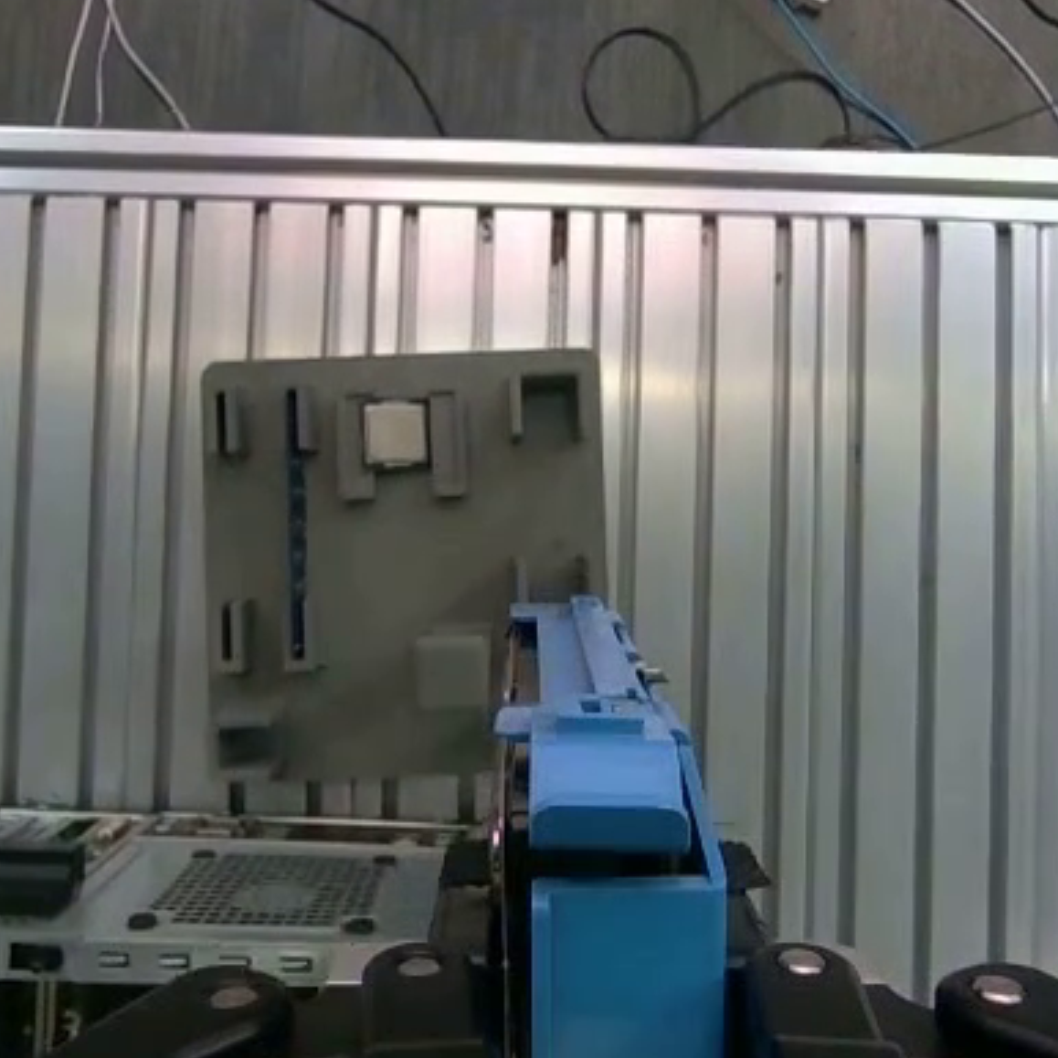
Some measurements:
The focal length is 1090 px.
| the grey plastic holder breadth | 0.20 metres |
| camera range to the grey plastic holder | 0.56 metres |
